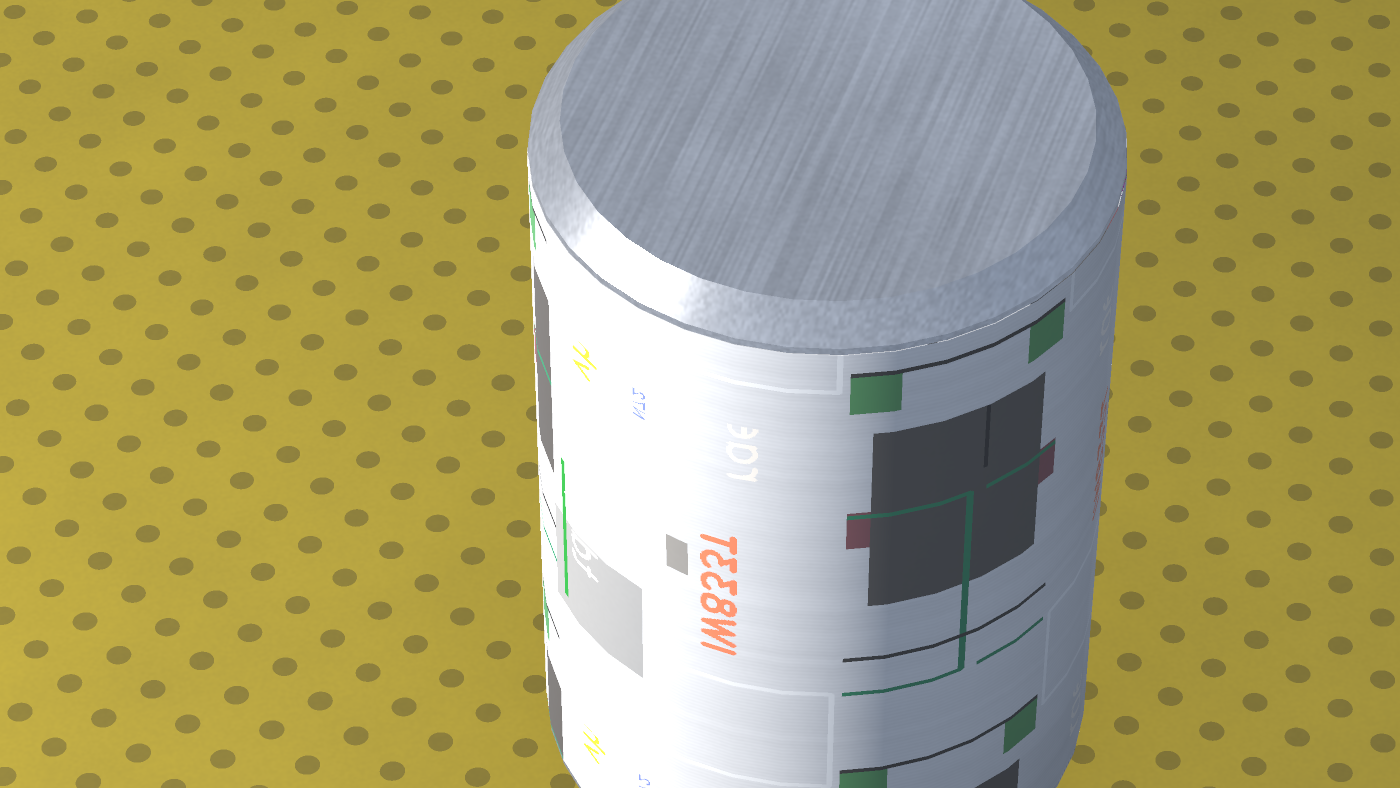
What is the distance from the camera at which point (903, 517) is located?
603mm

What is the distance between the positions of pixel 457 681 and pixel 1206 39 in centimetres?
17.8

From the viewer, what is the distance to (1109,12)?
2.581 feet

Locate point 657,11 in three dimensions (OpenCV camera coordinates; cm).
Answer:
(-0.5, -4.8, 61.8)

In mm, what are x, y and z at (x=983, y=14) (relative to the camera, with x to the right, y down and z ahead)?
(36, -48, 617)

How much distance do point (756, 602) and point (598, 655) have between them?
3.4 centimetres

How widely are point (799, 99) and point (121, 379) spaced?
16.0 cm

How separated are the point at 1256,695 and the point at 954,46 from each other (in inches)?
4.71

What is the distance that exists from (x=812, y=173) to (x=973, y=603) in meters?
0.061

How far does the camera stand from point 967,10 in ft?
2.028

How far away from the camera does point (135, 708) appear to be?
682 mm

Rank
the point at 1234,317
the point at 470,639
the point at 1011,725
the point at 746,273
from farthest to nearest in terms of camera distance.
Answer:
the point at 1234,317
the point at 470,639
the point at 1011,725
the point at 746,273

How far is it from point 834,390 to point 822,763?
0.068 meters

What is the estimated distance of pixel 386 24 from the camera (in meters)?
0.785

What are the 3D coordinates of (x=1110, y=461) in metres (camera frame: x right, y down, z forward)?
(0.060, 0.010, 0.716)

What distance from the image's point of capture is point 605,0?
78.9 cm

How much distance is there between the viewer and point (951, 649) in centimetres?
62.4

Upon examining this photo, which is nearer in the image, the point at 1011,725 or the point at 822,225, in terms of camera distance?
the point at 822,225

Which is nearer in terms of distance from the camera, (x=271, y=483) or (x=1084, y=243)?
(x=1084, y=243)

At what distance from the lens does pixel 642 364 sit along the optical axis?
0.593m

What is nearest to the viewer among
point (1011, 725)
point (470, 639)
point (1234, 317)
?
point (1011, 725)

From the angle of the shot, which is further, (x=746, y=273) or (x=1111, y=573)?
(x=1111, y=573)

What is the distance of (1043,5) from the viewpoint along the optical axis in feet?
2.585
